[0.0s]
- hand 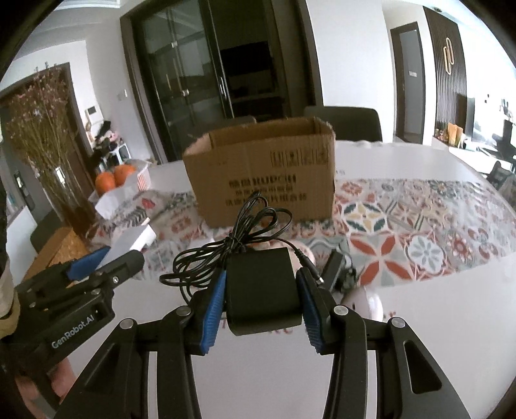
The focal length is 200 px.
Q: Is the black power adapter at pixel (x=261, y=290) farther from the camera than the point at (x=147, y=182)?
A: nope
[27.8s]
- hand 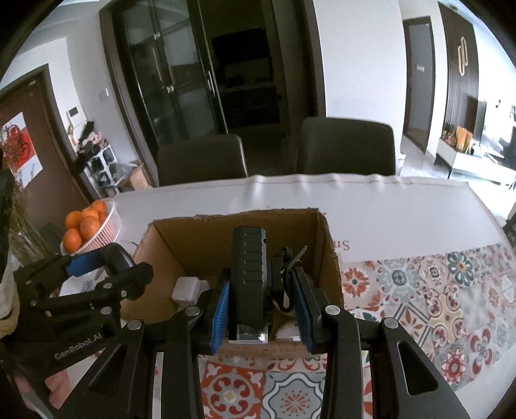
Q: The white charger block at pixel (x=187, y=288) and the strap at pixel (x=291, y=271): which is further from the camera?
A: the white charger block
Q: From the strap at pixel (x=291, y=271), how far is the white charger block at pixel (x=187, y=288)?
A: 21.9 cm
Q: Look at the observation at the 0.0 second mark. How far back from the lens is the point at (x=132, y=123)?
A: 145.6 cm
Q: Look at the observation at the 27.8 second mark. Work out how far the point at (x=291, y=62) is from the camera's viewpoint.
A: 105.4 cm
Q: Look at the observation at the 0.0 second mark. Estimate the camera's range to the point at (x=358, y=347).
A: 5.4 cm
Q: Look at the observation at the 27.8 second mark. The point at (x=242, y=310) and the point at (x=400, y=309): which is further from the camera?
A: the point at (x=400, y=309)
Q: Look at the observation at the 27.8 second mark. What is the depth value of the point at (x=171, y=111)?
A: 130.3 cm
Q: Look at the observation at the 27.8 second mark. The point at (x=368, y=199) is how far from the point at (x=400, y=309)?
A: 28.7 cm
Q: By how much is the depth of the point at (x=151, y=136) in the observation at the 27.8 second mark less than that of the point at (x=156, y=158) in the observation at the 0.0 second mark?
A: 24.6 cm
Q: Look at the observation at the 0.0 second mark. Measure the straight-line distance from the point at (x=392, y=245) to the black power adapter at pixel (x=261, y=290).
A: 26.4 cm
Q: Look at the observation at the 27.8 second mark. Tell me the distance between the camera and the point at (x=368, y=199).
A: 44.6 cm
